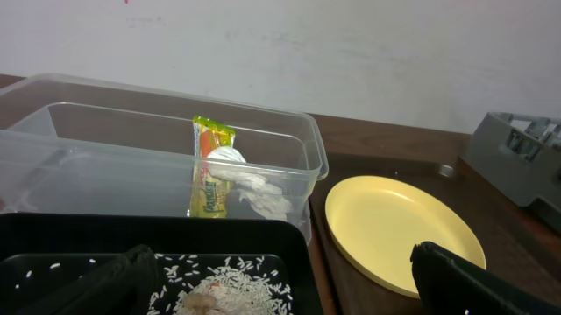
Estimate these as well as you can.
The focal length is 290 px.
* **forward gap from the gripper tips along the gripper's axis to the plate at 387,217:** 0.226 meters
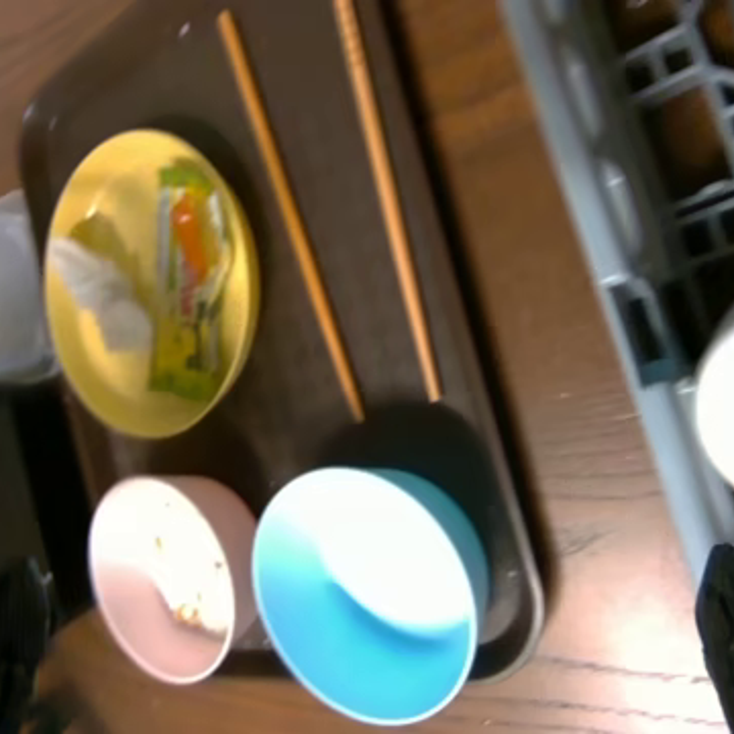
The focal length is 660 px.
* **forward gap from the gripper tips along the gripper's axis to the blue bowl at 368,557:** 0.201 meters
